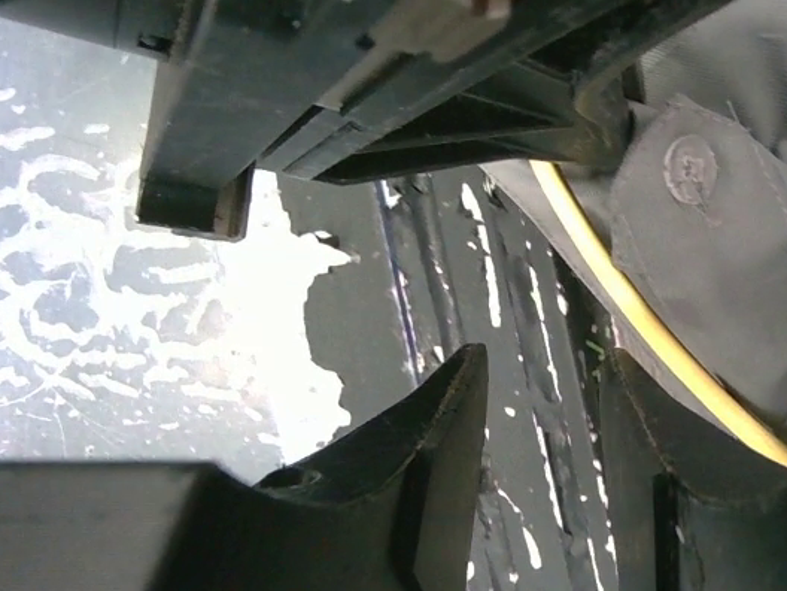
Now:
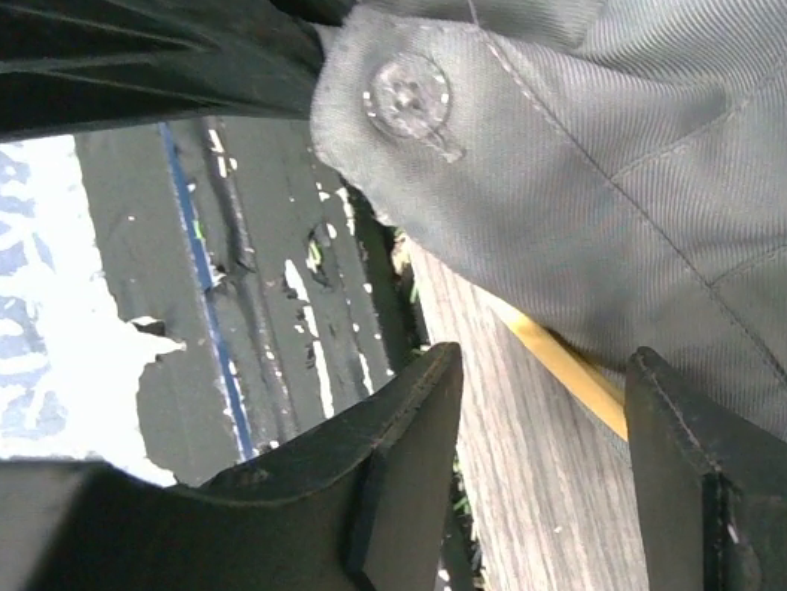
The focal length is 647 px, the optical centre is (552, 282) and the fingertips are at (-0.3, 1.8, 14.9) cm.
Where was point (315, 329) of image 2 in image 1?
[487, 245]
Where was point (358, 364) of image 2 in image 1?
[527, 278]
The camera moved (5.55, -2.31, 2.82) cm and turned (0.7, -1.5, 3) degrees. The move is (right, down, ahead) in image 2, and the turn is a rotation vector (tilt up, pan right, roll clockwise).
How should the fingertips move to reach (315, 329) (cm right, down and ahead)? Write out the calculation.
In image 1: (487, 245)
Lens distortion: small
Corrected for the turn = (487, 245) rotated by (-0.7, 1.5, -3) degrees = (502, 256)
Disparity in x = 502 - 315 = 187 px
Pixels from centre = 502 - 552 = -50 px
Depth = (focal length × move right - pixels from centre × move ahead) / disparity = (647 × 5.55 - (-50) × 2.82) / 187 = (3590.85 - (-141)) / 187 = 3731.85 / 187 = 20.0 cm
Right of the camera = (x - centre x) × depth / focal length = (315 - 552) × 20.0 / 647 = -7.3 cm
Down from the camera = (y - centre y) × depth / focal length = (329 - 282) × 20.0 / 647 = 1.5 cm
Offset = (right, down, depth) - fingertips = (-7.3, 1.5, 20.0) - (-0.3, 1.8, 14.9) = (-7.0, -0.3, 5.1) cm
Between the fingers? no
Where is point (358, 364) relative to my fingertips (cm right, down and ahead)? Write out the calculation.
In image 1: (527, 278)
Lens distortion: small
Corrected for the turn = (527, 278) rotated by (-0.7, 1.5, -3) degrees = (544, 287)
Disparity in x = 544 - 358 = 186 px
Pixels from centre = 544 - 552 = -8 px
Depth = (focal length × move right - pixels from centre × move ahead) / disparity = (647 × 5.55 - (-8) × 2.82) / 186 = (3590.85 - (-22.56)) / 186 = 3613.41 / 186 = 19.4 cm
Right of the camera = (x - centre x) × depth / focal length = (358 - 552) × 19.4 / 647 = -5.8 cm
Down from the camera = (y - centre y) × depth / focal length = (364 - 282) × 19.4 / 647 = 2.5 cm
Offset = (right, down, depth) - fingertips = (-5.8, 2.5, 19.4) - (-0.3, 1.8, 14.9) = (-5.5, 0.7, 4.5) cm
Between the fingers? no
